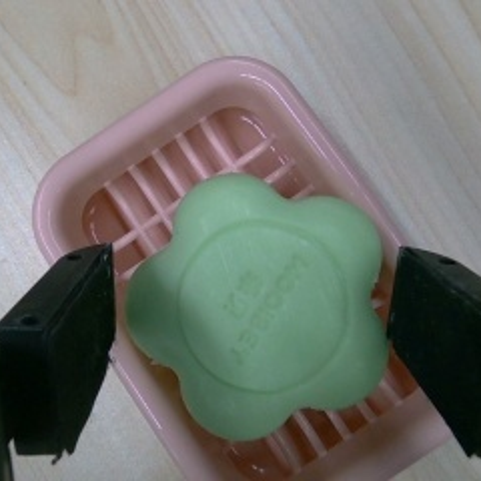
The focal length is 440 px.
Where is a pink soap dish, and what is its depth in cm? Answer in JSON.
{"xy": [87, 201], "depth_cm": 12.9}
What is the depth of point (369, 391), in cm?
10.2
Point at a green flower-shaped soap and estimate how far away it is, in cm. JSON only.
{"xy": [257, 309], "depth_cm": 9.8}
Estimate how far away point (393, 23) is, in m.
0.152
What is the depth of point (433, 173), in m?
0.149
